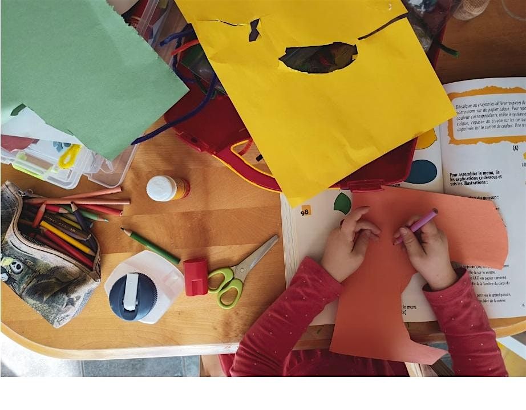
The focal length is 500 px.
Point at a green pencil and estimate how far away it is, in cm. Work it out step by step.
Pixel: (152, 247)
Edges: (120, 228), (178, 262)
Size in pixels = sqrt((178 - 120)**2 + (262 - 228)**2) = 67 px
Physical size ~ 9.7 cm
Depth = focal length * physical size / size in pixels = 500 * 9.7 / 67 = 72.4 cm
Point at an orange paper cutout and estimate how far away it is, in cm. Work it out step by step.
Pixel: (395, 270)
Edges: (342, 352), (464, 198)
Size in pixels = sqrt((464 - 342)**2 + (352 - 198)**2) = 196 px
Physical size ~ 28.1 cm
Depth = focal length * physical size / size in pixels = 500 * 28.1 / 196 = 71.7 cm
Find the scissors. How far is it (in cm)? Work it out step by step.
Pixel: (238, 273)
Edges: (217, 302), (275, 235)
Size in pixels = sqrt((275 - 217)**2 + (302 - 235)**2) = 89 px
Physical size ~ 12.8 cm
Depth = focal length * physical size / size in pixels = 500 * 12.8 / 89 = 71.9 cm
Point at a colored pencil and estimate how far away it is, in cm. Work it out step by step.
Pixel: (77, 201)
Edges: (25, 201), (128, 201)
Size in pixels = 128 - 25 = 103 px
Physical size ~ 14.7 cm
Depth = focal length * physical size / size in pixels = 500 * 14.7 / 103 = 71.4 cm
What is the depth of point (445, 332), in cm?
71.4
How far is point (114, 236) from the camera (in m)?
0.73
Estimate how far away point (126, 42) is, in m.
0.54
